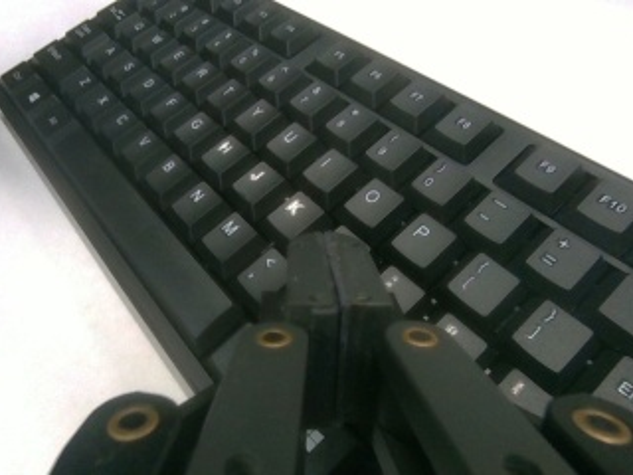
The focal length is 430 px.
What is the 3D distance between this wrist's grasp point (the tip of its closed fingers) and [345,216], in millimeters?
26

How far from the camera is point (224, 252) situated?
12.7cm

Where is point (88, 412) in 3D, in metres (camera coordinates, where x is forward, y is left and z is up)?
(0.124, 0.069, -0.053)

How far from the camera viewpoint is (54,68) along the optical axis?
0.638 ft

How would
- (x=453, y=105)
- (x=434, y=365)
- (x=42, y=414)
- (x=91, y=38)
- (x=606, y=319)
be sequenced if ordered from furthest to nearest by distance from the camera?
(x=91, y=38), (x=453, y=105), (x=42, y=414), (x=606, y=319), (x=434, y=365)

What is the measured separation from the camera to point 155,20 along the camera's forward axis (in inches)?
8.05

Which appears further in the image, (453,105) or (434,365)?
(453,105)

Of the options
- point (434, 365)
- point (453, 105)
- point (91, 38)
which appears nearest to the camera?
point (434, 365)

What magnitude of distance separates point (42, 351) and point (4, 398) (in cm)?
1.7

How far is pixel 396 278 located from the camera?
117 mm

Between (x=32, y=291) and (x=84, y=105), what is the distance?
0.267 ft

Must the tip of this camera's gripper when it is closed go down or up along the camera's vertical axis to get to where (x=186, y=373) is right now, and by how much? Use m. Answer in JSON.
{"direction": "down", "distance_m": 0.029}

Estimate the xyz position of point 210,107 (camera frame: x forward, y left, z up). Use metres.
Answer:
(0.164, 0.041, 0.050)

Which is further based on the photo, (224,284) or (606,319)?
(224,284)

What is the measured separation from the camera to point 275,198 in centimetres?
13.9

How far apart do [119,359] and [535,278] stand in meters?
0.12

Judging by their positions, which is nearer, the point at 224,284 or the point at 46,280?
the point at 224,284

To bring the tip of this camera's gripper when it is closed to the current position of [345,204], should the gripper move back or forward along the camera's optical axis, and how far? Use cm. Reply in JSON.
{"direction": "forward", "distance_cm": 1.8}

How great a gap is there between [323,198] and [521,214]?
2.19 inches

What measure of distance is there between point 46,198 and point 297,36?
125 millimetres

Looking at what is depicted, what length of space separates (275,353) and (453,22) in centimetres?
18.9

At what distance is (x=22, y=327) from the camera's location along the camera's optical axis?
14.2 cm

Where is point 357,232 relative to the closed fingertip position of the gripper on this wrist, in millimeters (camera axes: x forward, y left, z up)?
(17, -12, 10)

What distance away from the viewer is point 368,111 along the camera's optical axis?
0.496 ft

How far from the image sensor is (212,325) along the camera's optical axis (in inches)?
4.57

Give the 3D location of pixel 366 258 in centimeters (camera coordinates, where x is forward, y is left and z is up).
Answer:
(9.3, -1.1, -0.4)

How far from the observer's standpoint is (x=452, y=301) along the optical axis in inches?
4.37
